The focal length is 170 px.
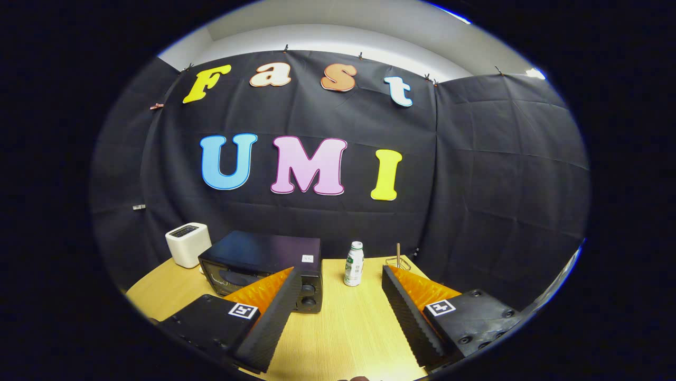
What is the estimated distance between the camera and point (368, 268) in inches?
26.92

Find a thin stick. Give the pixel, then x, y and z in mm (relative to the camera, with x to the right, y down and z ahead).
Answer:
(398, 253), at (239, 274, 681)

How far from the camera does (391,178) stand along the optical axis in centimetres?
99.3

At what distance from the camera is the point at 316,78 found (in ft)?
2.583

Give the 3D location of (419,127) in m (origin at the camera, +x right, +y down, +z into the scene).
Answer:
(0.525, -0.544, 1.010)

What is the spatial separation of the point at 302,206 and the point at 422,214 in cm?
78.7

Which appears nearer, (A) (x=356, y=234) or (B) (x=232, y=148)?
(B) (x=232, y=148)

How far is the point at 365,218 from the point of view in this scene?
3.221 feet

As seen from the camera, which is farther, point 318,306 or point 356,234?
point 356,234

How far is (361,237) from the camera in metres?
0.991

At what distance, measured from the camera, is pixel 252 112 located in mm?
739

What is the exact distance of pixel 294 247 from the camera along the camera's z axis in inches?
18.96

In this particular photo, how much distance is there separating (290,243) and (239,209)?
1.588ft

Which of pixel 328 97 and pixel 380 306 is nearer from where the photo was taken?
pixel 380 306

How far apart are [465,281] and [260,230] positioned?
4.238ft

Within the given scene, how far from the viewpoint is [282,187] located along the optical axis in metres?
0.843

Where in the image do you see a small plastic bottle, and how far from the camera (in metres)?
(354, 263), 0.532 metres

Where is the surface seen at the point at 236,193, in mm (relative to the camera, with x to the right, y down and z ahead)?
(-554, -21, 782)

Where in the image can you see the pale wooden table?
(348,333)

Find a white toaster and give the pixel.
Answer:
(188, 244)

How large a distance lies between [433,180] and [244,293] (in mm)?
1234
